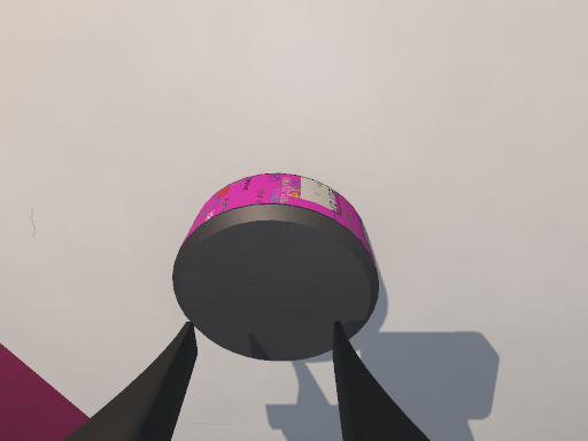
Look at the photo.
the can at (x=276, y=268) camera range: 13 cm
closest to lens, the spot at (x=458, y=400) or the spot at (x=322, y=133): the spot at (x=322, y=133)
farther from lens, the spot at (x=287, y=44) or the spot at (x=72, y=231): the spot at (x=72, y=231)
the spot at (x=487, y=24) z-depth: 12 cm
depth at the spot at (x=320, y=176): 15 cm
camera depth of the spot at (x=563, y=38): 12 cm
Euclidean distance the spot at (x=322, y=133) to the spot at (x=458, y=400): 21 cm
